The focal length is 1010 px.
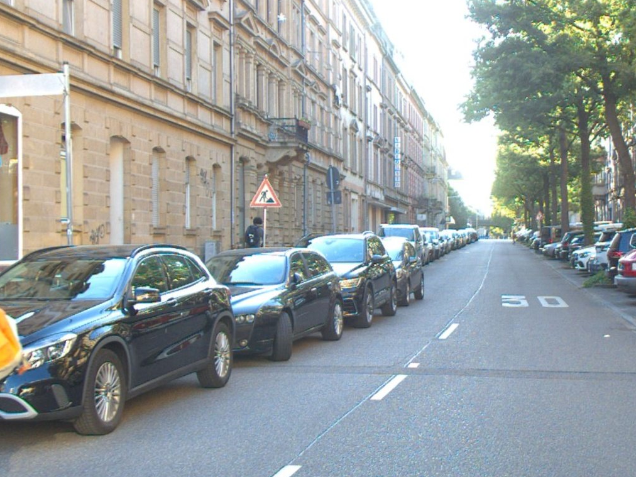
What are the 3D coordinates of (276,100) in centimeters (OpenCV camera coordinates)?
(-172, -543, 4202)

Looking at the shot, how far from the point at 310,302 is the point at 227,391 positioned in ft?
12.6

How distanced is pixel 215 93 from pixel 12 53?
14760mm

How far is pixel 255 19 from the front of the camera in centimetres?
3842

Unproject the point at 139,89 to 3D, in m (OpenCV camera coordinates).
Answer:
(-4.56, -3.65, 26.22)

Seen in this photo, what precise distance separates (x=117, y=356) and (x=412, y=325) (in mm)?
10451

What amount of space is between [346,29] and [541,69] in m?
35.4

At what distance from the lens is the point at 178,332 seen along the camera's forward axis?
9.69 m

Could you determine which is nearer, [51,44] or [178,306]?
[178,306]

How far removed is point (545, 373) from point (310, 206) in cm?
3735

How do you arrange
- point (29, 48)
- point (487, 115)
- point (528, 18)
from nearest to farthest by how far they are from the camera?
point (29, 48), point (528, 18), point (487, 115)

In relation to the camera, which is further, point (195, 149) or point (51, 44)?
point (195, 149)

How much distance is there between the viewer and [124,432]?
8.55 metres

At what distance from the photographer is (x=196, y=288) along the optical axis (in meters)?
10.5

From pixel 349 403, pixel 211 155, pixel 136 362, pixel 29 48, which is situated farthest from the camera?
pixel 211 155

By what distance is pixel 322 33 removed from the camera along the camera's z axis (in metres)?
52.9

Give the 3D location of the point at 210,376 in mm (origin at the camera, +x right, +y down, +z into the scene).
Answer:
(-1143, 1401, 10832)

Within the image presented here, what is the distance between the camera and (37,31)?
2047cm

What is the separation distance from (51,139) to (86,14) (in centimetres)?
331

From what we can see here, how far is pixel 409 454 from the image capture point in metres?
7.35

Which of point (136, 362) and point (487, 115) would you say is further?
point (487, 115)

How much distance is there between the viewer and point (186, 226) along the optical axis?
98.1ft

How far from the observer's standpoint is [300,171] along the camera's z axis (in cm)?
4590
